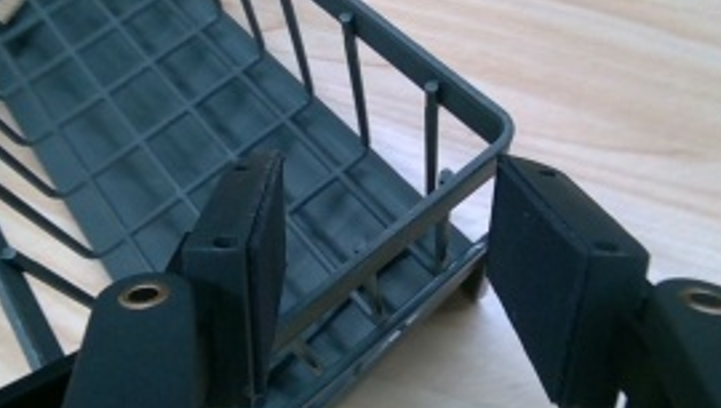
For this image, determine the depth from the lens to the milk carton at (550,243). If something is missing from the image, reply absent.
absent
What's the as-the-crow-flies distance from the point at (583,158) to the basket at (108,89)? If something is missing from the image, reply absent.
around 191 mm
